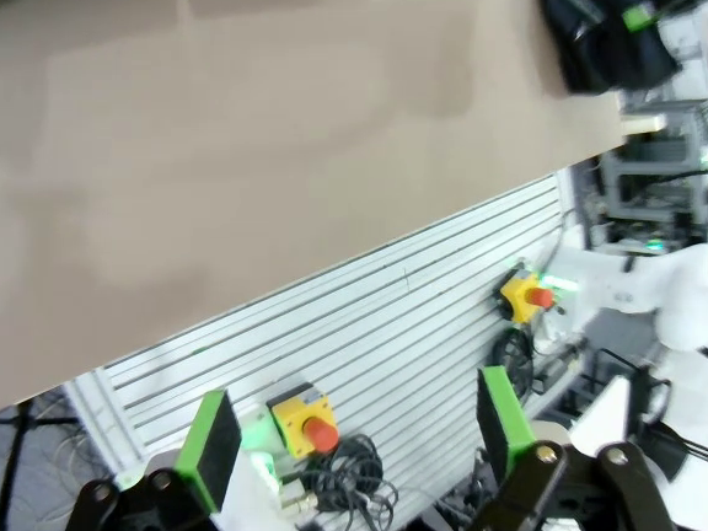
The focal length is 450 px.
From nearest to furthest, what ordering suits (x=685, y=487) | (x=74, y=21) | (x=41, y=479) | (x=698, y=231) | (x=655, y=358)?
(x=74, y=21)
(x=41, y=479)
(x=698, y=231)
(x=685, y=487)
(x=655, y=358)

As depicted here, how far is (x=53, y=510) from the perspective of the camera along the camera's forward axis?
1.07m

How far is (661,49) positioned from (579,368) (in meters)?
0.85

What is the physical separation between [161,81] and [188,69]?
0.03 metres

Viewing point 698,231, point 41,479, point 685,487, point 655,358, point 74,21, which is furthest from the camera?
point 655,358

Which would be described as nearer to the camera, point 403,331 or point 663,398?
point 403,331

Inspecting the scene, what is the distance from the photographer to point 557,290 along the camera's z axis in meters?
0.88

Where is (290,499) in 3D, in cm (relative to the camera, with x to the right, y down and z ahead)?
(-9.4, 35.0, 60.0)

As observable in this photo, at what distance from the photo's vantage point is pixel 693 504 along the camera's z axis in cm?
209.9

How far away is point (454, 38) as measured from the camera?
54.3 cm

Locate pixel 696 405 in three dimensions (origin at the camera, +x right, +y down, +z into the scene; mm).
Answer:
(2794, 1138, 2748)

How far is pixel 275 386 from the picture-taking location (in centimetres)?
62.3

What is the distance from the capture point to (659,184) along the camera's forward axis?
220.6 cm

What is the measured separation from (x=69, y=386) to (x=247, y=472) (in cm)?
25.4

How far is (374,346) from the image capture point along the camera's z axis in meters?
0.71

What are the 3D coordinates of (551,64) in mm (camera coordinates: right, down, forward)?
(344, -349, 671)

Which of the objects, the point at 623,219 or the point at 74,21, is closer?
the point at 74,21

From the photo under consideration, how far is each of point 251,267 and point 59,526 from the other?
1406 mm

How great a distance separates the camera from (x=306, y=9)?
1.393 ft

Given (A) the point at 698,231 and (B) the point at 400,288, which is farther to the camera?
(A) the point at 698,231

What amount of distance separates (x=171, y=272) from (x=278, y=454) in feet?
1.20

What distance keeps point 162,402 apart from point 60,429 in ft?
2.94

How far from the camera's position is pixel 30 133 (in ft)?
0.98
